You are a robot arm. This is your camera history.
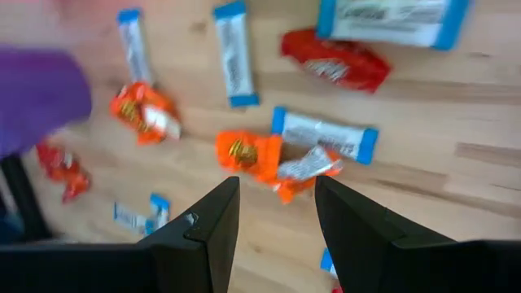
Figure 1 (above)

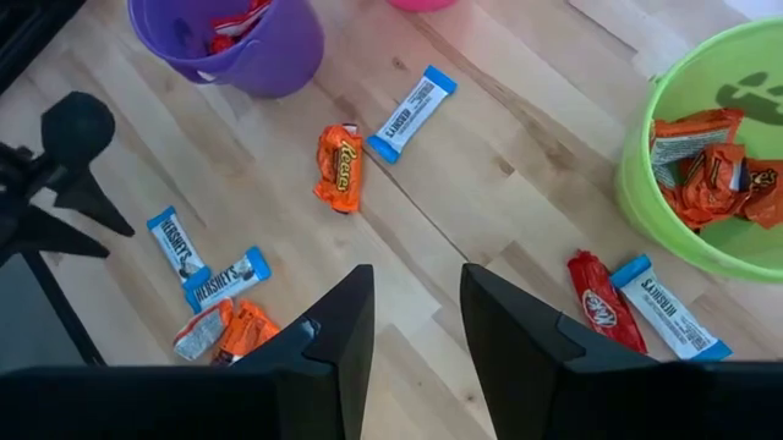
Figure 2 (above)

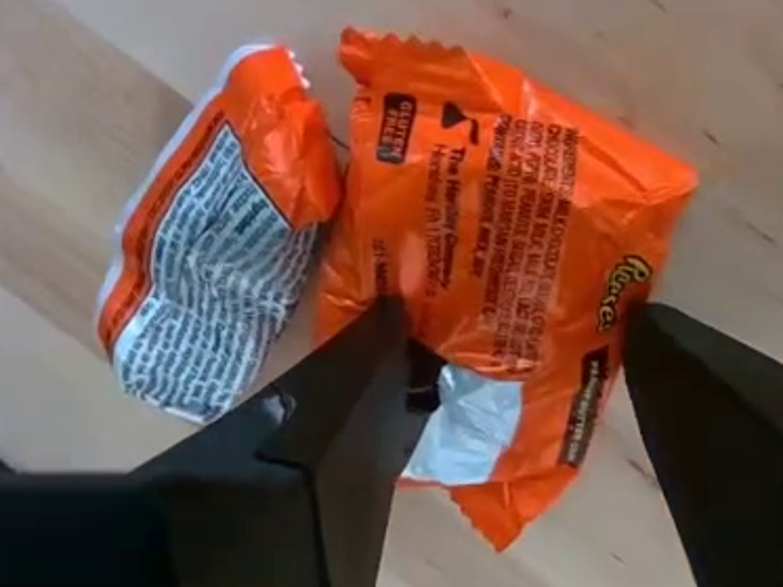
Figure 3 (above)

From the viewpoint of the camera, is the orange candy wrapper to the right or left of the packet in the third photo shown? Right
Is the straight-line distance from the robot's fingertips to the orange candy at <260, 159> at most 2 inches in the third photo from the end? No
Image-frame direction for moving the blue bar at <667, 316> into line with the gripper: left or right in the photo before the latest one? Left
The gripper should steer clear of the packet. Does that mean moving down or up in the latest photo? Down
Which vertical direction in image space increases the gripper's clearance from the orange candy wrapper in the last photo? Down
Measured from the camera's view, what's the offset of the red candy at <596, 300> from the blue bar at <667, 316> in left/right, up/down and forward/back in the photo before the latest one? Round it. Left by 2 inches, up by 0 inches, forward by 0 inches
